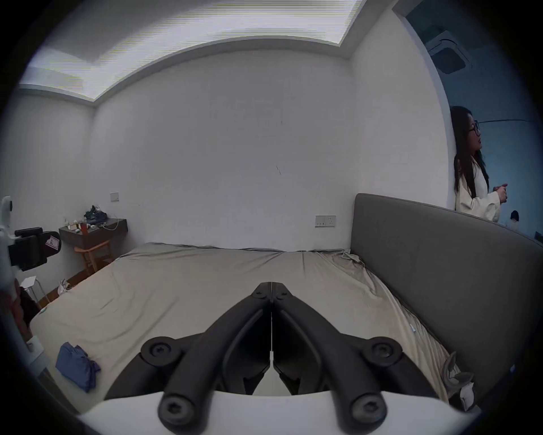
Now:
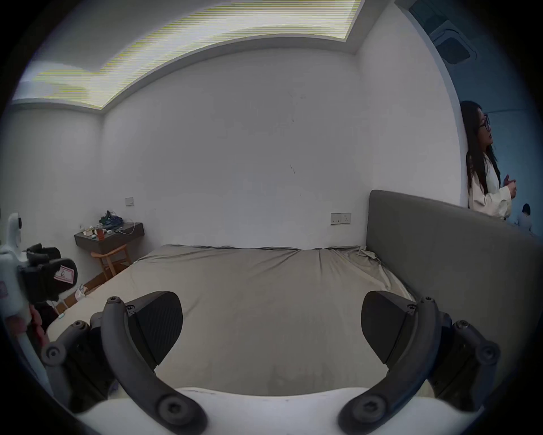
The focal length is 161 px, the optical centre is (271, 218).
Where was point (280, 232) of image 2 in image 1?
[264, 233]
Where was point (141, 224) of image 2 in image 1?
[125, 221]
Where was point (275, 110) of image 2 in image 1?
[265, 111]
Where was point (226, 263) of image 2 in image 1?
[208, 263]
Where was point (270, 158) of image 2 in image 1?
[256, 158]
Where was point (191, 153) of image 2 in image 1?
[178, 150]
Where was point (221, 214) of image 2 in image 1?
[205, 213]
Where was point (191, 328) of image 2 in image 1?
[169, 327]
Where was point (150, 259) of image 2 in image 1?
[132, 256]
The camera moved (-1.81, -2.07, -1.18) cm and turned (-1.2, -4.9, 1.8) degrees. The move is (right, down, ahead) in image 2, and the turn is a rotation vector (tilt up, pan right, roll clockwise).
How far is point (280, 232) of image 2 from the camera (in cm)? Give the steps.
Match in image 1: (264, 233)
Lens distortion: small
With the camera's turn undone = (264, 233) rotated by (1.2, 4.9, -1.8) degrees = (278, 230)
Parallax in x = 278 - 280 = -2 px, too small to triangulate
Depth ~ 131.5 cm
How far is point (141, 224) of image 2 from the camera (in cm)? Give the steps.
Match in image 1: (125, 221)
Lens distortion: too large to triangulate
Depth ~ 139.5 cm
